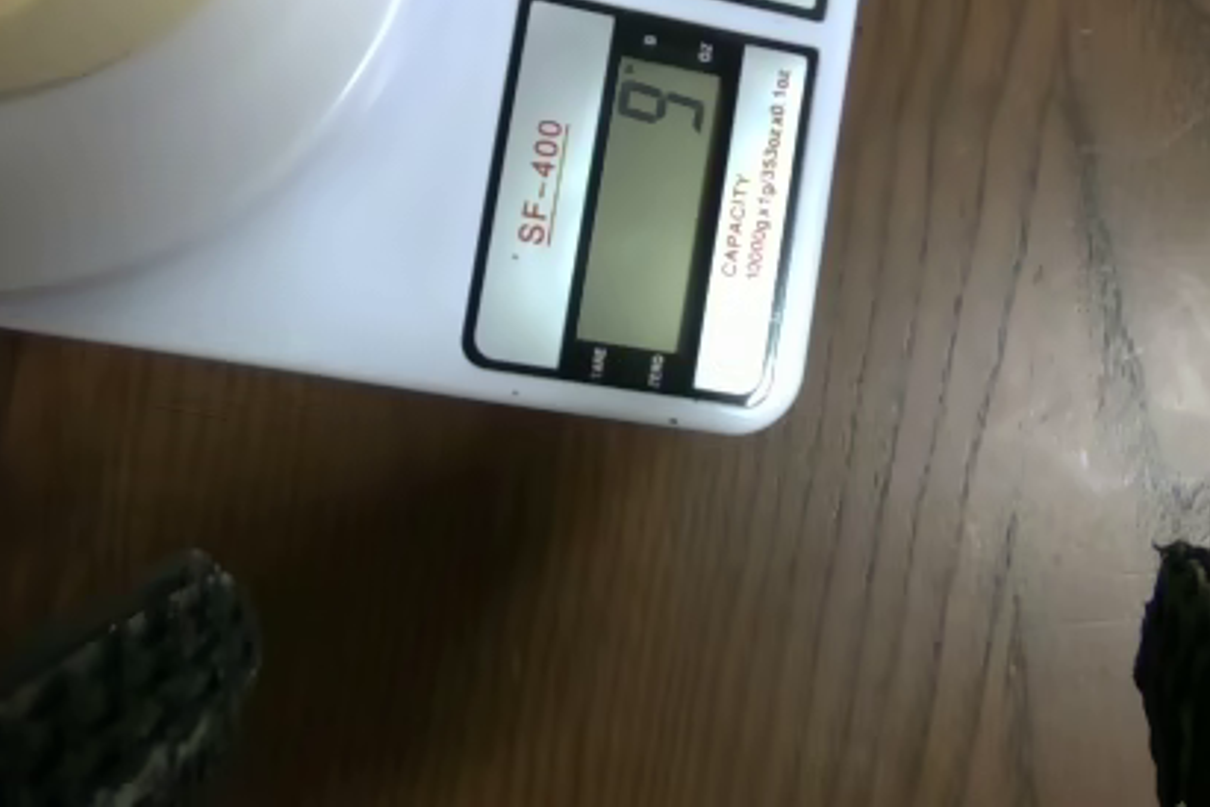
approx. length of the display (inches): 2.0
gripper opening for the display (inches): 0.8
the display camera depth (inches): 6.9
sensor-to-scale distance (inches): 6.2
